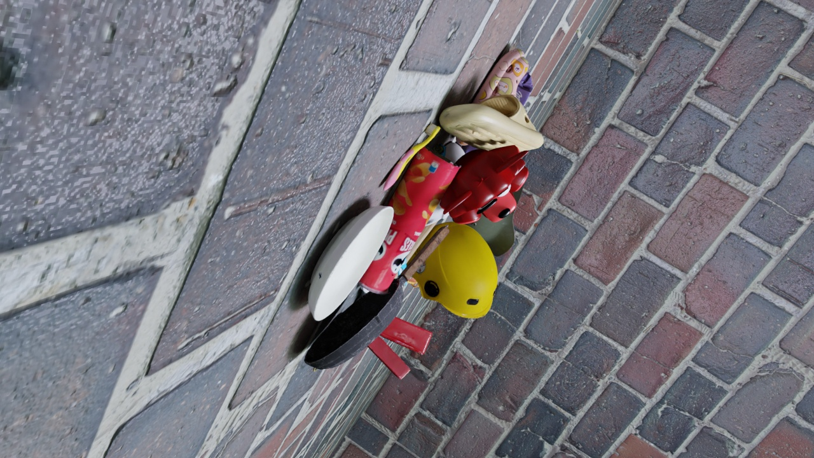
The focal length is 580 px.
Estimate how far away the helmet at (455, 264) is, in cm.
135.4
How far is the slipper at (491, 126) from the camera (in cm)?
95.0
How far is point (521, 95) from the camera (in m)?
1.113
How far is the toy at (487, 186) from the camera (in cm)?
94.6
